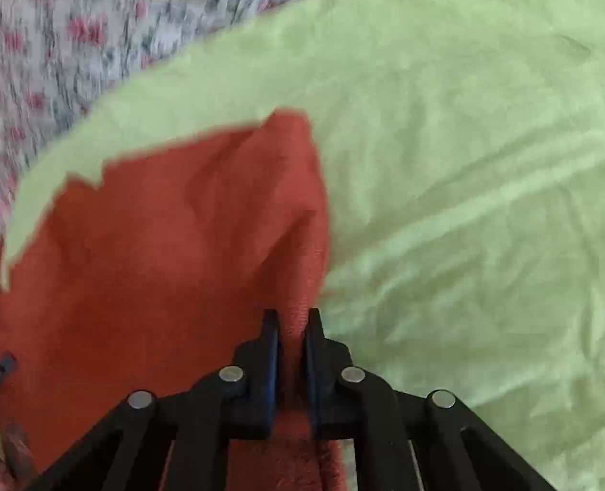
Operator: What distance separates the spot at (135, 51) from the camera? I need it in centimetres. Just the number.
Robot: 23.5
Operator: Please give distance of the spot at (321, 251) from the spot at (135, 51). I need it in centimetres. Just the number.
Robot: 30.4
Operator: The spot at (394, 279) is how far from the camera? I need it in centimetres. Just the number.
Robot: 12.2
